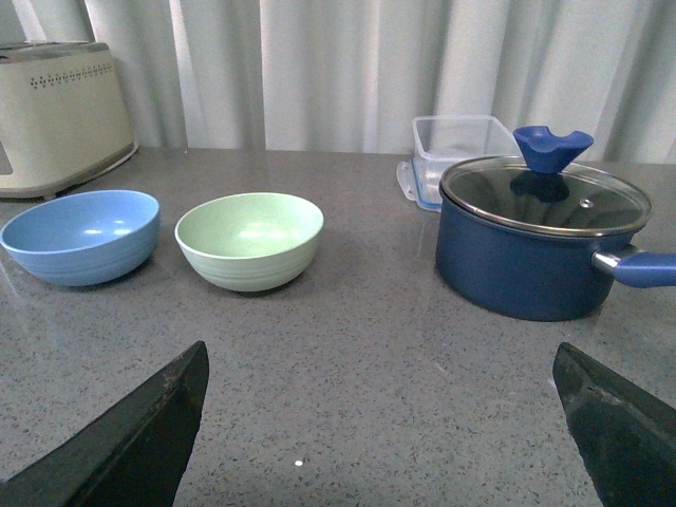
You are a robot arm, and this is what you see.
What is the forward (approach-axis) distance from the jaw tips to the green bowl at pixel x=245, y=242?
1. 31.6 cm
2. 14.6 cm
1.
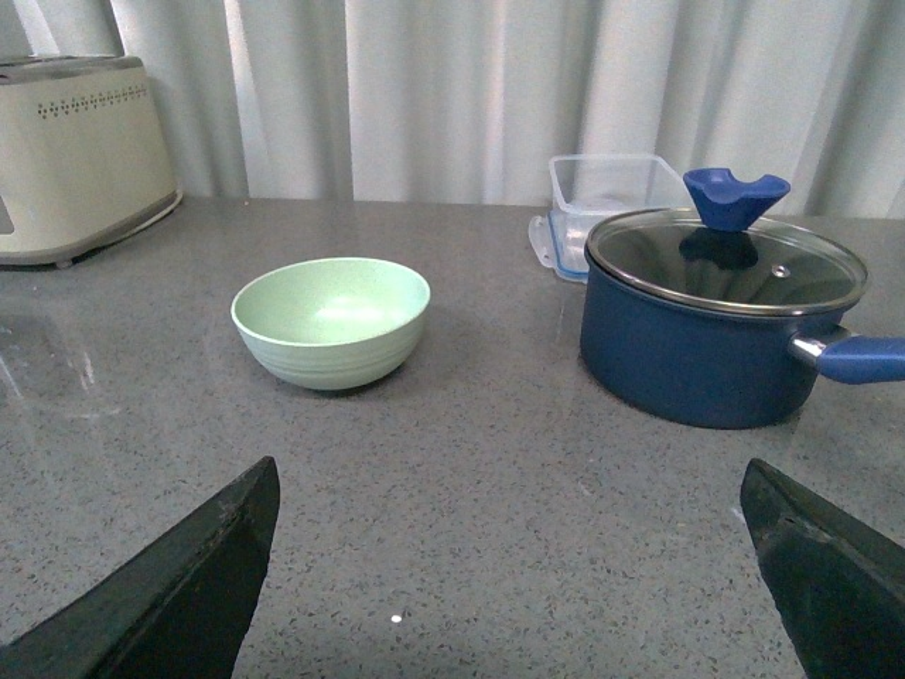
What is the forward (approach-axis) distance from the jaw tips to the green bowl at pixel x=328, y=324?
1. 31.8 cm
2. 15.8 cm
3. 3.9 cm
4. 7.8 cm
1.
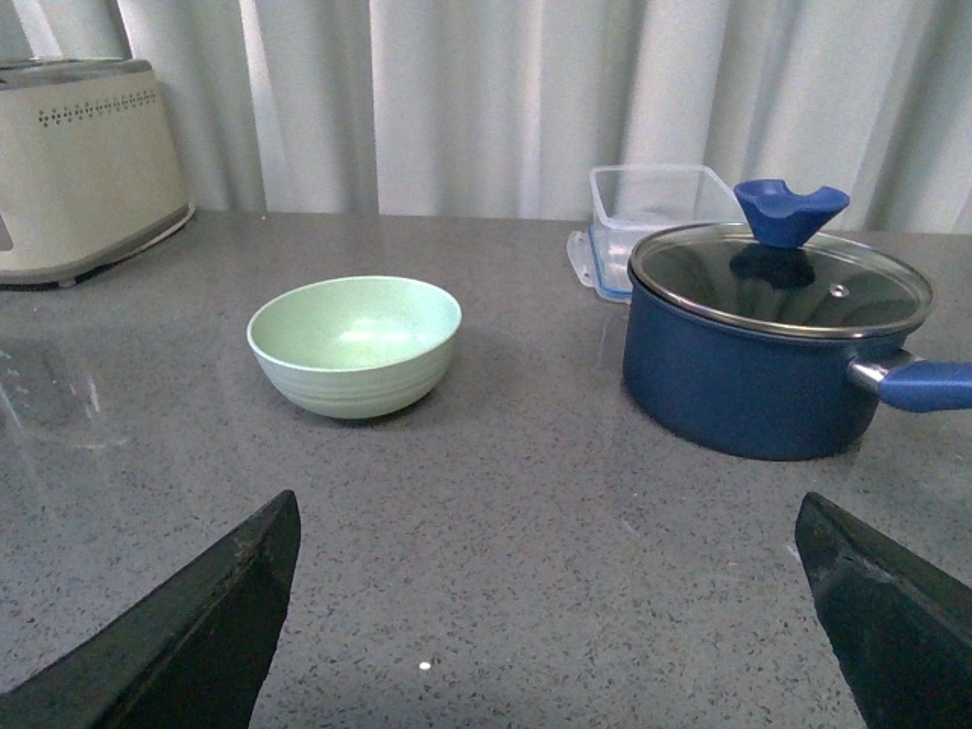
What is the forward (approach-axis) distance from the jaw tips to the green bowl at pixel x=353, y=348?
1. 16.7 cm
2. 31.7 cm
2.
